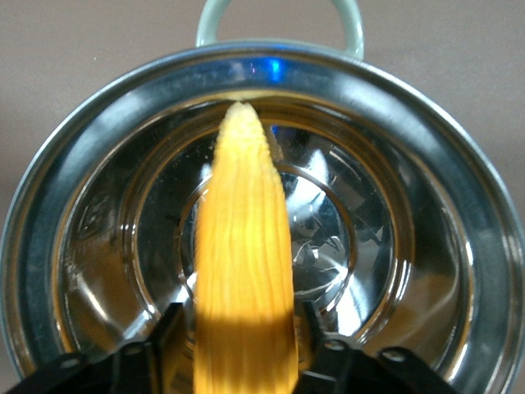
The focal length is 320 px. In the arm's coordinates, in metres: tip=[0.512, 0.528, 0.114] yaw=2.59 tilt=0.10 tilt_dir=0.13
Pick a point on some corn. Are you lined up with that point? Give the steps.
Corn: at (244, 340)
Spot straight below the gripper: (243, 313)
Gap right in the image ≈ 0.004 m
Gap up in the image ≈ 0.000 m
Image right, in the arm's axes = (cos(yaw), sin(yaw)) = (cos(2.59), sin(2.59)) = (-0.852, 0.524)
Image up, in the arm's axes = (-sin(yaw), cos(yaw)) = (-0.524, -0.852)
Move = gap right * image right + gap up * image up = 0.004 * (-0.852, 0.524) + 0.000 * (-0.524, -0.852) = (-0.003, 0.002) m
New position = tip + move = (0.512, 0.528) + (-0.003, 0.002) = (0.509, 0.530) m
Length of the move = sqrt((-0.003)^2 + 0.002^2) = 0.004 m
Lined up (within 0.02 m)? 0.004 < 0.02, so yes
